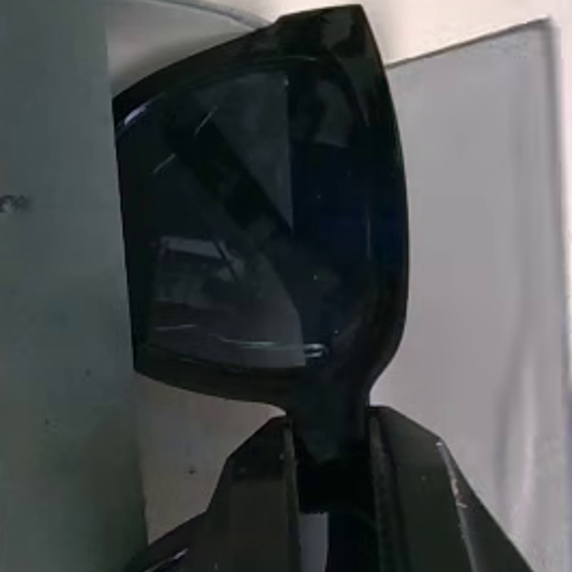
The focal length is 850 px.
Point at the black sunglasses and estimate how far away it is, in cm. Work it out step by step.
Pixel: (254, 241)
Edges: (249, 31), (280, 404)
Apparent span = sqrt((280 - 249)**2 + (404 - 31)**2) = 374 px
Physical span ~ 6.0 cm
Depth = focal length * physical span / apparent span = 850 * 6.0 / 374 = 13.6 cm
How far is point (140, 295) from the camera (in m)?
0.133
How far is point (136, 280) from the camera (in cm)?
13.3
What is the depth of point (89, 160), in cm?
13.4
